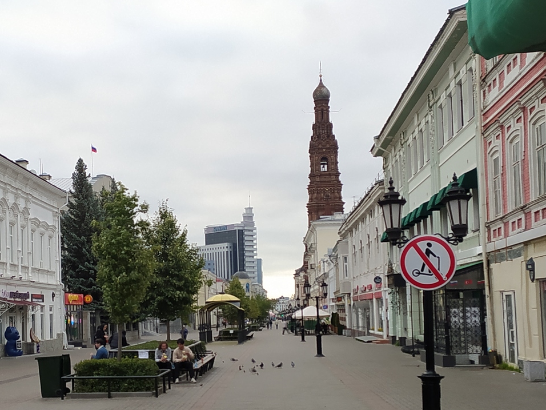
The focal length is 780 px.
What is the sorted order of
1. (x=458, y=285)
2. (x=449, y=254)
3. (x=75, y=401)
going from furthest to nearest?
1. (x=458, y=285)
2. (x=75, y=401)
3. (x=449, y=254)

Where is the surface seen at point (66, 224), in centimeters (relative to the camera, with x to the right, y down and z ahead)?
(-1516, 141, 5585)

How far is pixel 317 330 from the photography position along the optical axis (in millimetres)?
36230

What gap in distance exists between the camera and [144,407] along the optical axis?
585 inches

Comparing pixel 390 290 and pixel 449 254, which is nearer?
pixel 449 254

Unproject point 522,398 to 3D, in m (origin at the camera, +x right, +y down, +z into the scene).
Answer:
(4.81, 3.79, 15.87)

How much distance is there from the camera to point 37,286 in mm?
43354

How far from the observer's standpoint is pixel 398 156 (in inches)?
1720

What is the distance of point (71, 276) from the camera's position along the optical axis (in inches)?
2175

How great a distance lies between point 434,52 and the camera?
2956 cm

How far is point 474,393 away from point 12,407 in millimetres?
9687

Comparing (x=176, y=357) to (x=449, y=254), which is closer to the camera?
(x=449, y=254)

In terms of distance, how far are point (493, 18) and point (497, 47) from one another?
1.23m

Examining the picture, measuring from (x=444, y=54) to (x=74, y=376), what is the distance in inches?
723

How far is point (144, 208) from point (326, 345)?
20907 mm

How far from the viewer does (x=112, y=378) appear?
17125 mm

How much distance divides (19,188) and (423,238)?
3447 cm

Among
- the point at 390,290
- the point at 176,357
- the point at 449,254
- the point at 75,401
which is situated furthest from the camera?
the point at 390,290

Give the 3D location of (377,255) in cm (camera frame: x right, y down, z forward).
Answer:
(684, 343, 5349)

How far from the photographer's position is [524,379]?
1998 centimetres

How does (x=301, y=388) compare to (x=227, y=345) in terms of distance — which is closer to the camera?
(x=301, y=388)

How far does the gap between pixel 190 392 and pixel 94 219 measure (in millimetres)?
35939

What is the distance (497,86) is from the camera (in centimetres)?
2443
